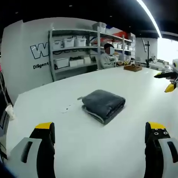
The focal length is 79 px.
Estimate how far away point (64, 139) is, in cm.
23.6
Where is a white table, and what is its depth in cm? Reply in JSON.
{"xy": [90, 144], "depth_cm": 22.8}
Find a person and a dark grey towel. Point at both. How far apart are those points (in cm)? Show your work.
Person: pixel (107, 57), depth ~ 165.0 cm
Dark grey towel: pixel (103, 105), depth ~ 35.0 cm
Gap across the image ~ 78.5 cm
Depth gap = 165.0 - 35.0 = 130.0 cm
Total distance = sqrt(gap across the image**2 + depth gap**2) = sqrt(78.5**2 + 130.0**2) = 151.9 cm
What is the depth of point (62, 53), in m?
2.184
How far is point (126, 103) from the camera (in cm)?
44.4
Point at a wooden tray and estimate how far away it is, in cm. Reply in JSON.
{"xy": [132, 67], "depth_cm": 123.1}
